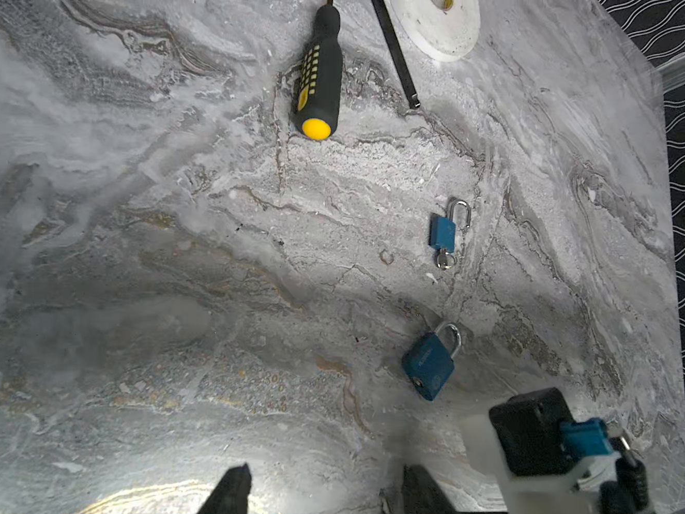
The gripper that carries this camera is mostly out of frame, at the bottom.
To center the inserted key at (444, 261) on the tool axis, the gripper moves 0.104 m to the right and 0.026 m down.
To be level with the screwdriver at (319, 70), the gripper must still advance 0.198 m.
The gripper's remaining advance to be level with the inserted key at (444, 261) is 0.216 m.
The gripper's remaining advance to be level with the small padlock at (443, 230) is 0.223 m.
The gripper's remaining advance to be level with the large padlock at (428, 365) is 0.152 m.
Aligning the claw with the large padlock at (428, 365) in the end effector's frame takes 0.079 m to the right and 0.080 m down.
